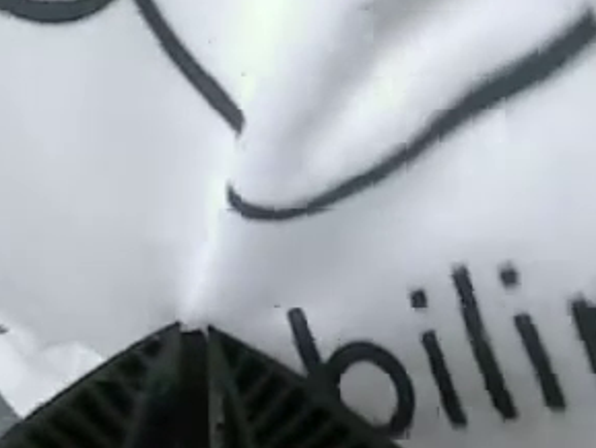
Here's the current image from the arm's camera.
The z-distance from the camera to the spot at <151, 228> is 14.2 centimeters.
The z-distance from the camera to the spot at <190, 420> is 12.6 centimeters.
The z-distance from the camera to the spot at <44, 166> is 14.0 centimeters.
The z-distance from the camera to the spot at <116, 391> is 11.7 centimeters.
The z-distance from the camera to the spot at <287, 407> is 11.5 centimeters.
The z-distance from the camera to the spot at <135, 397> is 11.5 centimeters.
